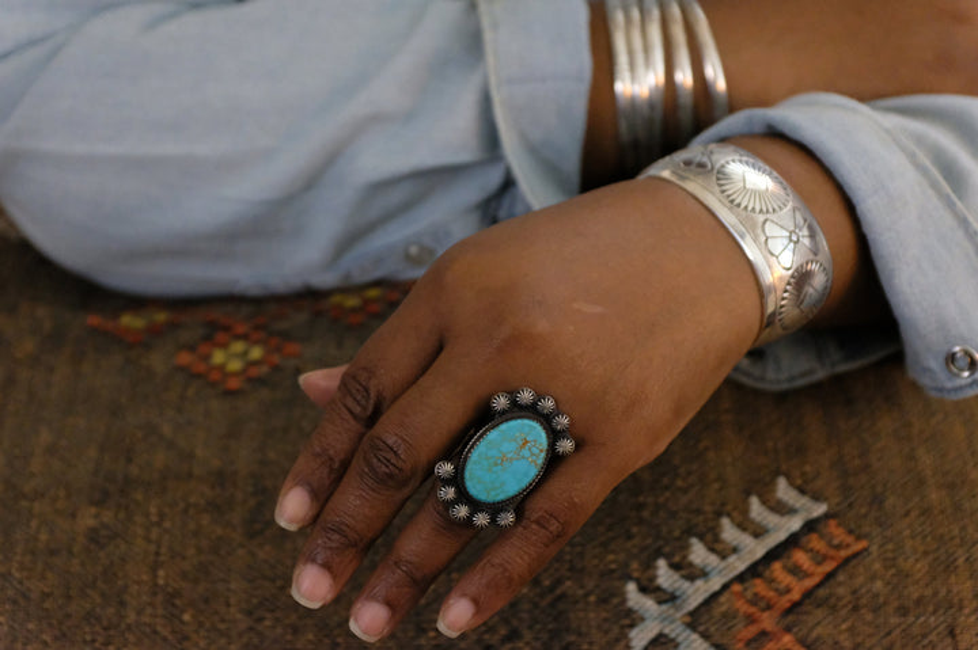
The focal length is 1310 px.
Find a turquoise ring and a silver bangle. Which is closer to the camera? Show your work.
Turquoise ring: at (503, 457), depth ~ 32.1 cm
Silver bangle: at (759, 228), depth ~ 35.8 cm
Compare the depths: 32.1 < 35.8
Answer: turquoise ring
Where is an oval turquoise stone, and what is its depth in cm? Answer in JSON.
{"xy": [505, 460], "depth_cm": 32.1}
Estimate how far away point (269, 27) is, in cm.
43.1
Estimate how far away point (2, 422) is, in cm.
42.1
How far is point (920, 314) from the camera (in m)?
0.374
